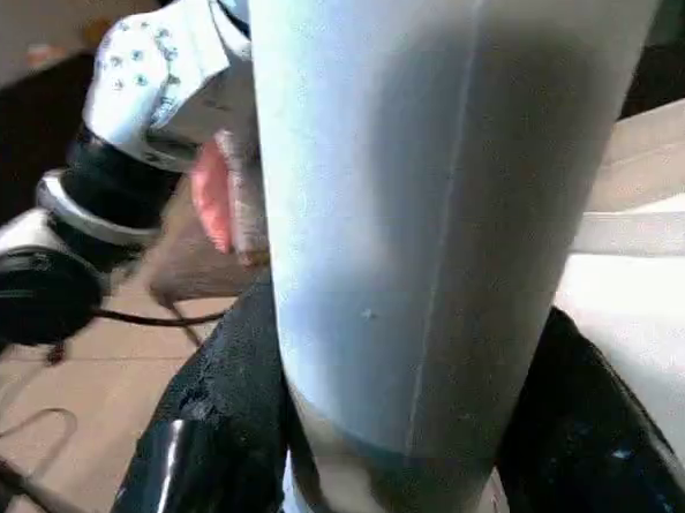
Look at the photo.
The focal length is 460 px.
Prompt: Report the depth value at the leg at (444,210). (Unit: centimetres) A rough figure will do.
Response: 5

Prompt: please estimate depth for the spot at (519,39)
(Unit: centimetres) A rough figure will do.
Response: 4

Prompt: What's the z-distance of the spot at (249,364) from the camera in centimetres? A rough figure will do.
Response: 7

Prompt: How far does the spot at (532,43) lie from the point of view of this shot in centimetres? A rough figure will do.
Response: 4

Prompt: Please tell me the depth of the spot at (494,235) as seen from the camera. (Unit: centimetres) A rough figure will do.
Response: 5

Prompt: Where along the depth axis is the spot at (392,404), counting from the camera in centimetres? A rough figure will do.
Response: 6

